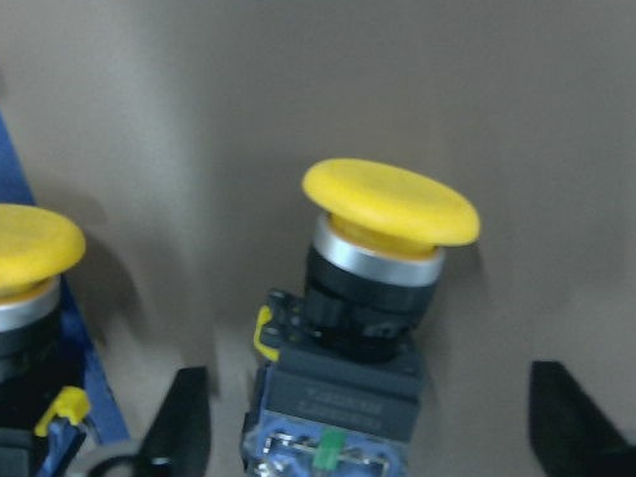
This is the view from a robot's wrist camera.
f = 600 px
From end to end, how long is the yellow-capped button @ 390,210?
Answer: Approx. 3.8 centimetres
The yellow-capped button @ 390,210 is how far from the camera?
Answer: Approx. 11.8 centimetres
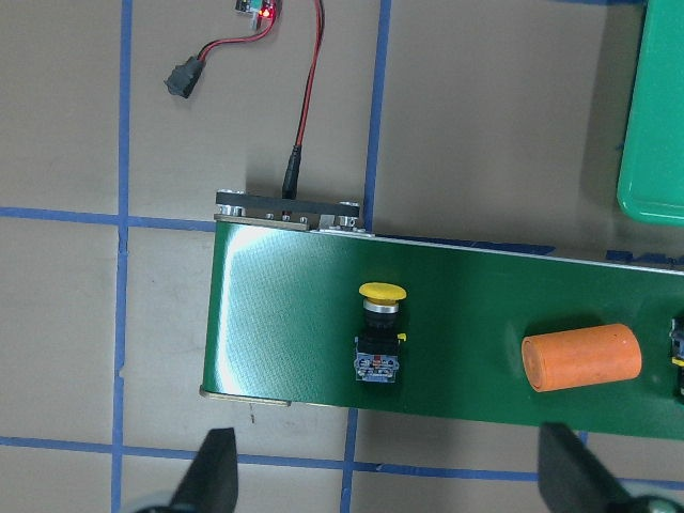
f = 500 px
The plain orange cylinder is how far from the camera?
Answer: Approx. 40.2 centimetres
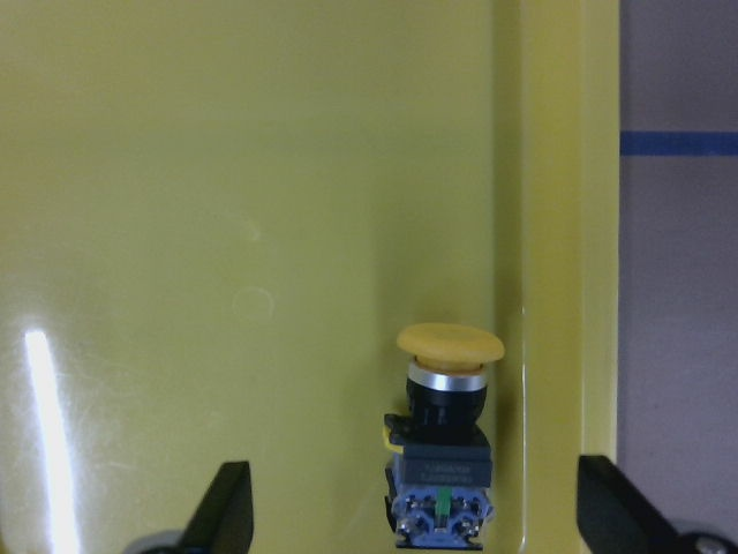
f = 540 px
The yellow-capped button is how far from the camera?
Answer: Approx. 18.6 centimetres
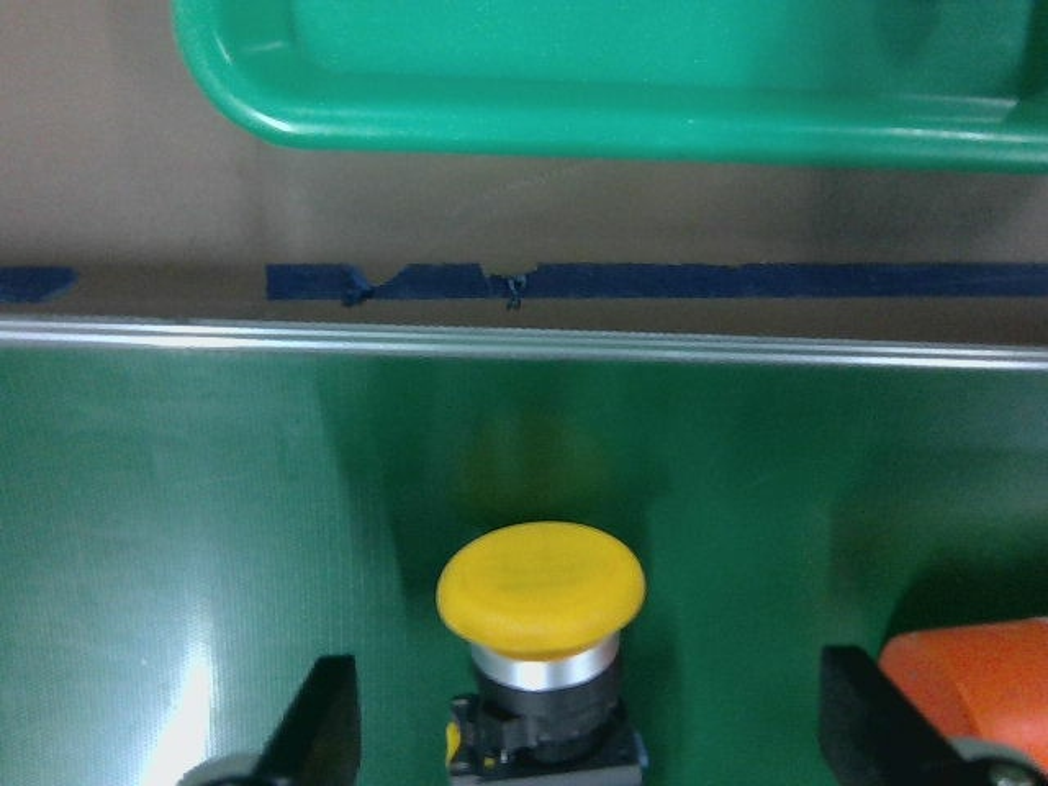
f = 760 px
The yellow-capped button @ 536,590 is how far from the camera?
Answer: Approx. 14.1 centimetres
